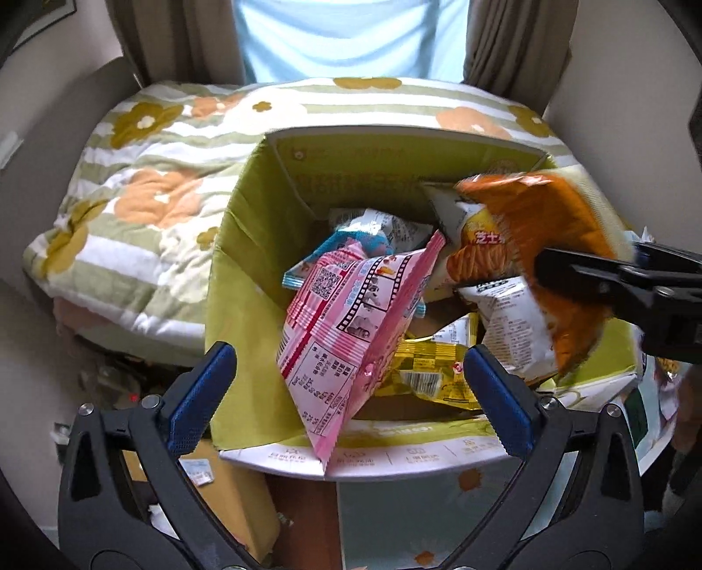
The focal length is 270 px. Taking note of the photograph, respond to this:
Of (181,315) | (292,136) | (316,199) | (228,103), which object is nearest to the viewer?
(292,136)

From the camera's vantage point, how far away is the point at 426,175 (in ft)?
0.844

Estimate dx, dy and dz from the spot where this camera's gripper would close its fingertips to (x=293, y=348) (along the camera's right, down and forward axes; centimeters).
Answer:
(-2.9, 0.6, 0.1)

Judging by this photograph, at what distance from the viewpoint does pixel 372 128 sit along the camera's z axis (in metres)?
0.216

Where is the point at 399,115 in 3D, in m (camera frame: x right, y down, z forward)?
(0.163, -0.502, 0.775)

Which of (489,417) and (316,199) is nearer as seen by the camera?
(489,417)

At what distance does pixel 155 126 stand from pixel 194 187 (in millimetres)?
407

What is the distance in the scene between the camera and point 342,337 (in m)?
0.117

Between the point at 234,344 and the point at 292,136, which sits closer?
the point at 234,344

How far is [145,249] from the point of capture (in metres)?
0.464

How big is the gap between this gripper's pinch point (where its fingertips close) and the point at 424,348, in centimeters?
9.4

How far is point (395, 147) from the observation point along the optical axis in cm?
23.0

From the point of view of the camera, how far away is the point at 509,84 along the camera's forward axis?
0.977 metres

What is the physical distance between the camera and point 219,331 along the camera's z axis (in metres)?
0.138

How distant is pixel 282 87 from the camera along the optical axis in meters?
0.837

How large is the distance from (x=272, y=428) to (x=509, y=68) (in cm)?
156.4

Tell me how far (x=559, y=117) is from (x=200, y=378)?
160.8 cm

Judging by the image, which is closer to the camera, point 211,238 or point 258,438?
point 258,438

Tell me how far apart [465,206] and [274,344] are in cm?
20.6

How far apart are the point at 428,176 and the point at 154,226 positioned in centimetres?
59.5

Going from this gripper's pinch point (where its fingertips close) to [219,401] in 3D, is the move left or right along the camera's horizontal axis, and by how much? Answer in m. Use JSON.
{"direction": "left", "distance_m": 0.050}

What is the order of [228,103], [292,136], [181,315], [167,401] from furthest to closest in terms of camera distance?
[228,103] → [181,315] → [292,136] → [167,401]

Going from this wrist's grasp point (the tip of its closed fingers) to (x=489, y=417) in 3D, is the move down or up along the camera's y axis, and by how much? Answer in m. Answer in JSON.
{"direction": "down", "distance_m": 0.019}

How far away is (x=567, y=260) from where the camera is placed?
0.086 metres

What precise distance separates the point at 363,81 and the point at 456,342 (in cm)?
104.5

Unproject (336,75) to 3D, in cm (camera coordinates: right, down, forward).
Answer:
(-7.1, -99.4, 112.6)

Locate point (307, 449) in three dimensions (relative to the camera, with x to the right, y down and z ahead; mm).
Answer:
(-25, 108, 133)
